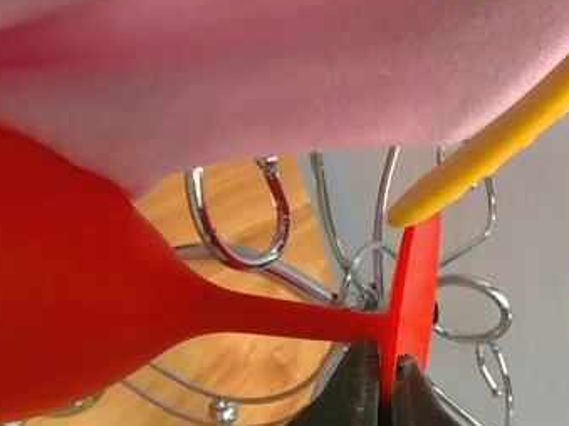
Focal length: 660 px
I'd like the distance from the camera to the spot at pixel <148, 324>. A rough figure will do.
about 15 centimeters
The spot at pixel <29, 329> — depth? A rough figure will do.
about 15 centimeters
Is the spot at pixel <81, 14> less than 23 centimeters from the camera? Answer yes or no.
yes
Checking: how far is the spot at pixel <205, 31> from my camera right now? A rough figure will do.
about 13 centimeters
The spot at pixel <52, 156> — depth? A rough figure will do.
about 16 centimeters
